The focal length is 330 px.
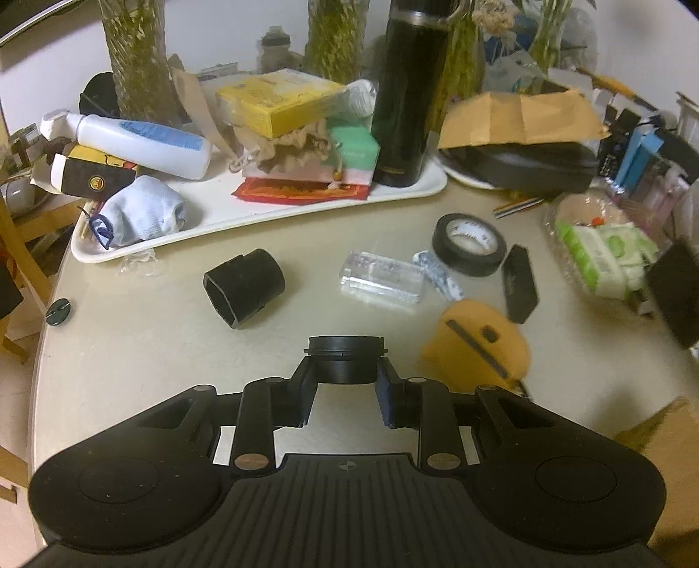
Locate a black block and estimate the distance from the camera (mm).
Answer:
(518,282), 238 mm

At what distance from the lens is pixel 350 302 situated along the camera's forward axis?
246mm

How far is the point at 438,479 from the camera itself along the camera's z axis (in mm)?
55

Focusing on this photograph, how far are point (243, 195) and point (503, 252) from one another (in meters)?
0.257

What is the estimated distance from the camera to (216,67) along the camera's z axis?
0.615 metres

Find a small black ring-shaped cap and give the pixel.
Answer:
[345, 353]

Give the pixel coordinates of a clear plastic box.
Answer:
[382, 280]

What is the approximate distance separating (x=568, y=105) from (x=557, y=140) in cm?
9.8

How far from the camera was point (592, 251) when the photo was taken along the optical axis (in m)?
0.260

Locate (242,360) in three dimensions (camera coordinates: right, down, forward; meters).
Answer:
(-0.070, 0.046, 0.206)

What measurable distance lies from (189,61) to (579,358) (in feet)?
3.287

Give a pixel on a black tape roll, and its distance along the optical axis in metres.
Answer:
[470,245], 0.299 metres

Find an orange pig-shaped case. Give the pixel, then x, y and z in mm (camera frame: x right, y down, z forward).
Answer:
(481,345), at (80, 33, 182)

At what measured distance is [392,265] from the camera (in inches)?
10.38

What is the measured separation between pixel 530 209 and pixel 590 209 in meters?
0.107

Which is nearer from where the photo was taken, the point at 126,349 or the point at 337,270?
the point at 126,349

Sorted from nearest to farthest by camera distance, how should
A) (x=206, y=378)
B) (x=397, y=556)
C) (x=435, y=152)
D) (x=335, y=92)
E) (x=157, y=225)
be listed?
(x=397, y=556), (x=206, y=378), (x=157, y=225), (x=335, y=92), (x=435, y=152)

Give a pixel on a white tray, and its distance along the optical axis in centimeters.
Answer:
[271,210], 30.3 centimeters

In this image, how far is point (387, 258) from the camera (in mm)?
268

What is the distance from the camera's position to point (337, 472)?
5.7 cm

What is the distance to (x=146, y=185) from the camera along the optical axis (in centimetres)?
24.9

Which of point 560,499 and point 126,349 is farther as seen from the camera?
point 126,349

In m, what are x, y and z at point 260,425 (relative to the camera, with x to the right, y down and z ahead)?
(-0.022, 0.034, 0.076)
